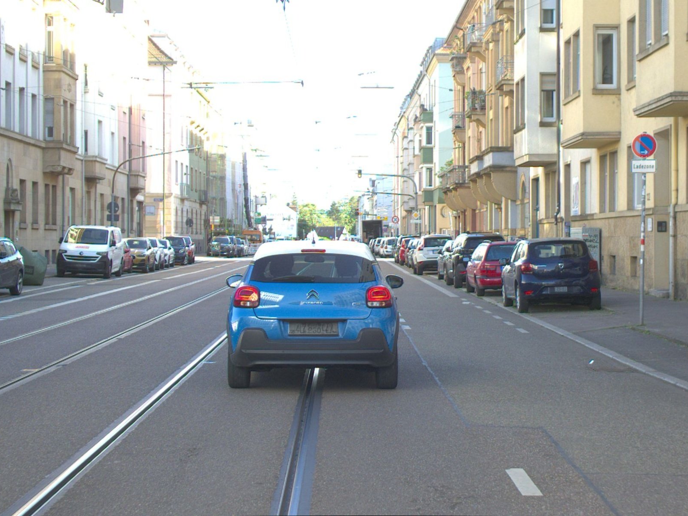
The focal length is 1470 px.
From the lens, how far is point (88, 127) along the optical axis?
216 feet

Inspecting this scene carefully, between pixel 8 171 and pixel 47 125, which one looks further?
pixel 47 125

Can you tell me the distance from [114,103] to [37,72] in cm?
1467

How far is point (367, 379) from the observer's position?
47.5 ft

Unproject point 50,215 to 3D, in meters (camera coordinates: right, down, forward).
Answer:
(-12.29, -1.76, 61.89)

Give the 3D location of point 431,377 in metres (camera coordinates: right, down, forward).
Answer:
(1.01, 1.36, 16.90)

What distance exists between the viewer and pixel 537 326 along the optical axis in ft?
89.2

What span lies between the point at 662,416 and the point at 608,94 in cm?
2624

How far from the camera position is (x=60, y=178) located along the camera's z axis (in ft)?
208

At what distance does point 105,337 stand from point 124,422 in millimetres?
10565

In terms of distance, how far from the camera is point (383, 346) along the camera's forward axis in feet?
44.8

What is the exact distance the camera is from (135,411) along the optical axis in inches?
524

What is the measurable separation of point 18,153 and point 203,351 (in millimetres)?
37011

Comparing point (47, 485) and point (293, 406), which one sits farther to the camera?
point (293, 406)

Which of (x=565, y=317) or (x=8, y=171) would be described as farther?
(x=8, y=171)

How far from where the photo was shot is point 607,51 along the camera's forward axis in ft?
128

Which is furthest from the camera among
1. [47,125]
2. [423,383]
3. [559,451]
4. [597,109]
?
[47,125]

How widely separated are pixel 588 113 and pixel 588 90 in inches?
35.1

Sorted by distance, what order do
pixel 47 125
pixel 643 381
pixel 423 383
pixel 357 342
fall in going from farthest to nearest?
1. pixel 47 125
2. pixel 643 381
3. pixel 423 383
4. pixel 357 342

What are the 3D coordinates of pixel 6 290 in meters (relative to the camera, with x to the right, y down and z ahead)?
(-8.50, 0.80, 37.21)

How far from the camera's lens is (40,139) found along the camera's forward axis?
58.7 meters

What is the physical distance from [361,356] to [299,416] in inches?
33.0

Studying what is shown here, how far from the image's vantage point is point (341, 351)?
13.7 meters
